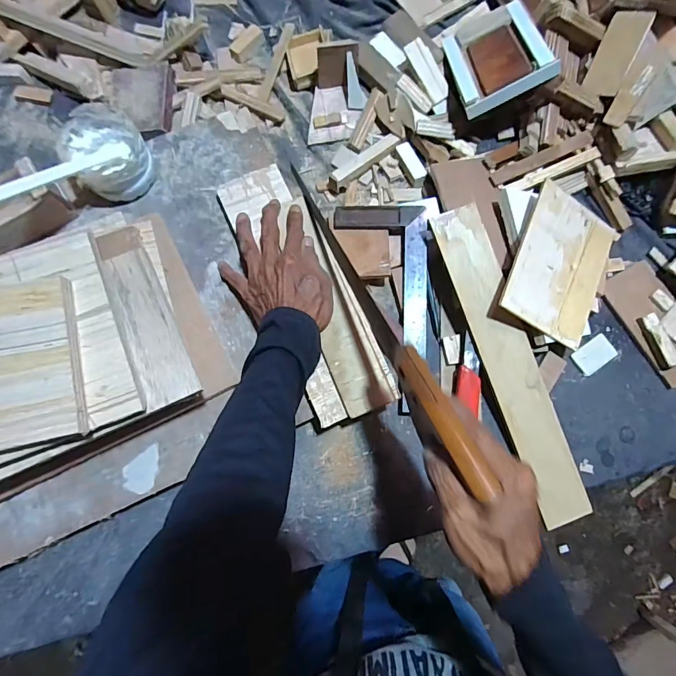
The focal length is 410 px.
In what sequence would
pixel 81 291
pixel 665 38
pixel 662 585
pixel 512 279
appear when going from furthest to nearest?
pixel 662 585 → pixel 665 38 → pixel 512 279 → pixel 81 291

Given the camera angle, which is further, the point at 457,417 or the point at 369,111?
the point at 369,111

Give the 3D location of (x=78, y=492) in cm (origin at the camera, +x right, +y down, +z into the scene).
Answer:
(-27.8, 16.7, 44.6)

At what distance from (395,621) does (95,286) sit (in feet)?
1.786

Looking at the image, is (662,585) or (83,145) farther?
(662,585)

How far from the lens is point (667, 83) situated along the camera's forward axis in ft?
1.592

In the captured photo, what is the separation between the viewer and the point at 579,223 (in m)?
0.477

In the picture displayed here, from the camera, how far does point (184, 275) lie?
0.476 meters

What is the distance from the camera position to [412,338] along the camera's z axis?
484 millimetres

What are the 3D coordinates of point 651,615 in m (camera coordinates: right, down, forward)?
(0.847, 0.750, 1.037)

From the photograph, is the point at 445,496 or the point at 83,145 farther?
the point at 83,145

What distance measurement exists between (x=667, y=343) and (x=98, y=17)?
0.883 metres

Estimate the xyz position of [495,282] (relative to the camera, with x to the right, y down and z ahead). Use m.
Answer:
(0.185, -0.063, 0.469)

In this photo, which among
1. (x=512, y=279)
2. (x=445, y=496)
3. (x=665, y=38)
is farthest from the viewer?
(x=665, y=38)

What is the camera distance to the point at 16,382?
0.359 meters

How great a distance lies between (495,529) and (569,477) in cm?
25.8

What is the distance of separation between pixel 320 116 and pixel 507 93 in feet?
0.774

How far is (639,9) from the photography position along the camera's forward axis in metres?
0.487

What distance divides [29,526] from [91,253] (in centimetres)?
29.8

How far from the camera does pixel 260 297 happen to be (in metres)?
0.443

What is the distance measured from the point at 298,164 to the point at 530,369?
1.323 ft

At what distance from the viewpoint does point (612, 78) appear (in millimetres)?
499

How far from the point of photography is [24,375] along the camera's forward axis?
35.9cm
